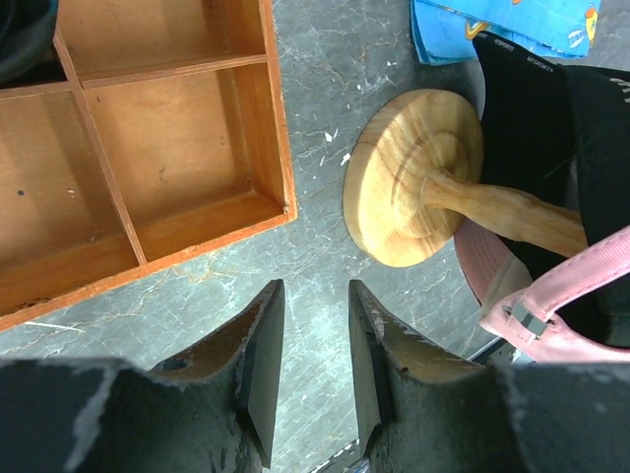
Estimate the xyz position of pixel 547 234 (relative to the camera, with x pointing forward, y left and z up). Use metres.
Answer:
(0.241, -0.143, 0.001)

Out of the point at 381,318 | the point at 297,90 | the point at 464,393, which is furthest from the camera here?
the point at 297,90

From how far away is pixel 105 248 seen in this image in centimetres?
20.2

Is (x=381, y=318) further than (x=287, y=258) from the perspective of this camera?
No

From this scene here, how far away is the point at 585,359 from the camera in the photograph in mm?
192

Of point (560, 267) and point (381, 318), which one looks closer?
point (381, 318)

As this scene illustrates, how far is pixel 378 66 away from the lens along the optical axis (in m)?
0.279

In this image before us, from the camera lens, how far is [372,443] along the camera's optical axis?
84 millimetres

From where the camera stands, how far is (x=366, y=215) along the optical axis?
11.79 inches

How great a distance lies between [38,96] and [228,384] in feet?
0.600

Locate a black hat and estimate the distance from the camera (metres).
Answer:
[522,129], 0.297 metres

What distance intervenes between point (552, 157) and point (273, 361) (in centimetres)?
26.1

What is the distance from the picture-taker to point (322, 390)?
388 mm

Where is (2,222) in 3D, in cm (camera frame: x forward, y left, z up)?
(18.3, 15.3, 0.7)

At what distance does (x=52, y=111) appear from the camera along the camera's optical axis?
17.8 centimetres

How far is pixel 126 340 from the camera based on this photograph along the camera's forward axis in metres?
0.246

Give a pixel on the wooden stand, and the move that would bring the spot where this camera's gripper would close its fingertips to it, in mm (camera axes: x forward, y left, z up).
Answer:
(409, 176), offset (153, -71, 65)

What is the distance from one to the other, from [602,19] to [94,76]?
1.731 ft

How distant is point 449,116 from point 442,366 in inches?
11.04
